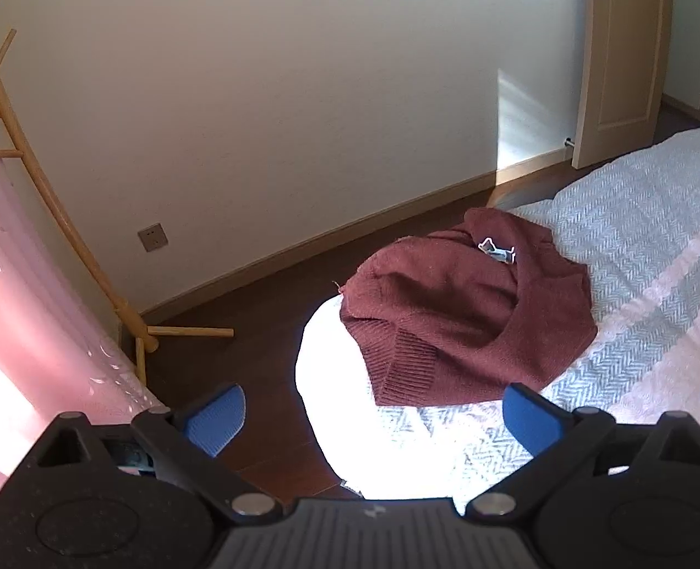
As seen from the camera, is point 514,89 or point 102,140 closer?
point 102,140

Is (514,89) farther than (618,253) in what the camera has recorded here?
Yes

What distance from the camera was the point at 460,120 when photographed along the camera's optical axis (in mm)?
1454

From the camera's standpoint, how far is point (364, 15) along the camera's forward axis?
1.07 meters

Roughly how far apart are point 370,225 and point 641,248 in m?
1.08

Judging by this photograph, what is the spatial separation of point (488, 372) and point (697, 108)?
3.30 meters

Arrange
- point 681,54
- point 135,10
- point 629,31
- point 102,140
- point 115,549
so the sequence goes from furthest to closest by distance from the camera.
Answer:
1. point 681,54
2. point 629,31
3. point 102,140
4. point 135,10
5. point 115,549

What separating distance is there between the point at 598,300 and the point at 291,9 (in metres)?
1.08

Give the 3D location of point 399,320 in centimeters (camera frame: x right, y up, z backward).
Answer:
(5.6, -4.1, -46.3)

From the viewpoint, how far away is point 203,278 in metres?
1.39

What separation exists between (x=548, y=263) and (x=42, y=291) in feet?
2.84

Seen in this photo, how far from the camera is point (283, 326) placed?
1.29 m

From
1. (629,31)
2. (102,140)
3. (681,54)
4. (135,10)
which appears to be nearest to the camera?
(135,10)

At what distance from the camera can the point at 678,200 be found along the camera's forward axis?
619 mm

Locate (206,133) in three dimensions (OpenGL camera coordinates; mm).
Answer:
(-431, 448, -1109)

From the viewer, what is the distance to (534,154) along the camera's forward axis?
1713 mm

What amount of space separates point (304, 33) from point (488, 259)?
0.93 metres

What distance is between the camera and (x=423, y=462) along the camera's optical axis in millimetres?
387

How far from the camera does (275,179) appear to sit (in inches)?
50.99

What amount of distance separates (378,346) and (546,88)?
162.2 cm

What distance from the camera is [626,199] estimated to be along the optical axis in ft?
2.11

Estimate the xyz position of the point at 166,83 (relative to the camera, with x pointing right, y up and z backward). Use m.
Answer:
(-0.521, 0.559, -0.966)

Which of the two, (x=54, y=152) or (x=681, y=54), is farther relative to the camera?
(x=681, y=54)
